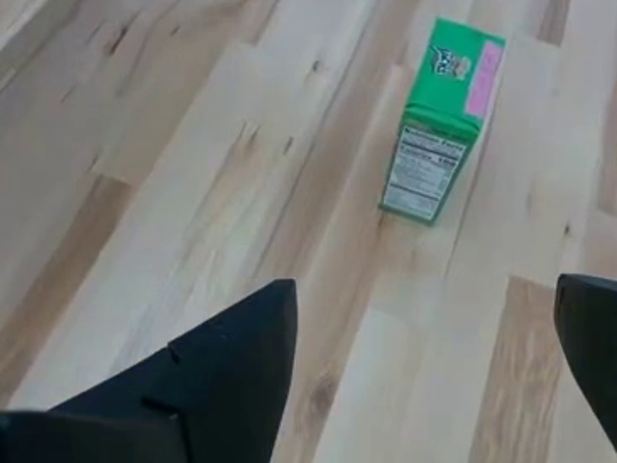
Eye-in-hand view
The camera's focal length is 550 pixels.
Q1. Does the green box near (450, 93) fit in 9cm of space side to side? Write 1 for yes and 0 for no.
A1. 1

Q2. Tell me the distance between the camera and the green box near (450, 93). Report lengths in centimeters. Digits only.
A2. 29.1

